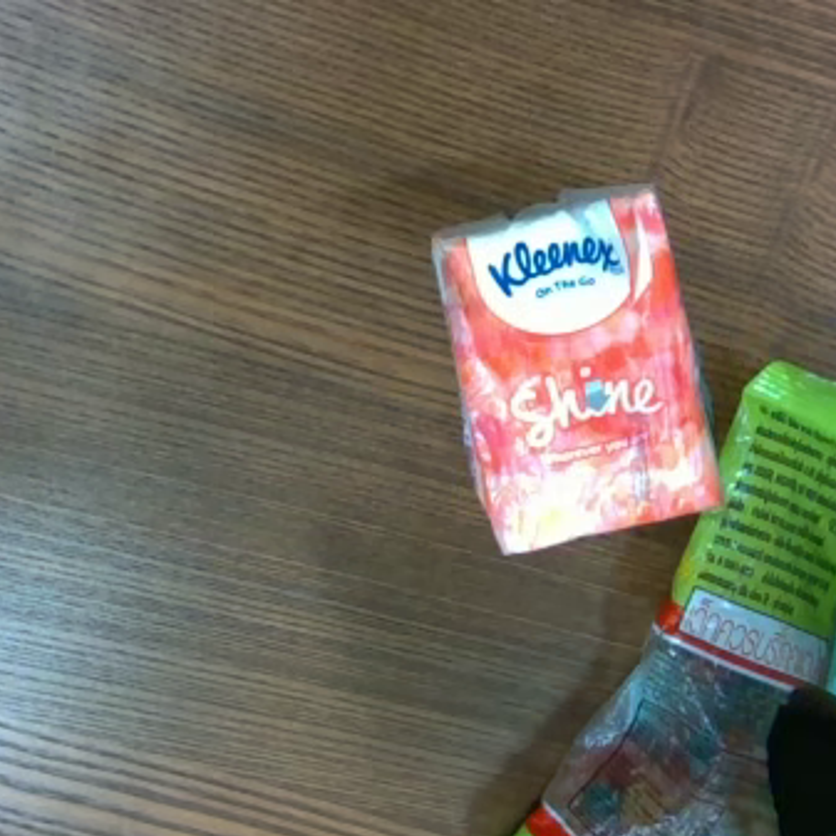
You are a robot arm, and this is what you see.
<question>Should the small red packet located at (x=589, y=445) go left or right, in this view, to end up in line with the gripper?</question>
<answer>left</answer>
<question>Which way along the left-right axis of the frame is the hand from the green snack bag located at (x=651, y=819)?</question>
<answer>left</answer>
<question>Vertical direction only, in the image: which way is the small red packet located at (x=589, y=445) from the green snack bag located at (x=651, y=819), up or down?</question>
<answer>up</answer>
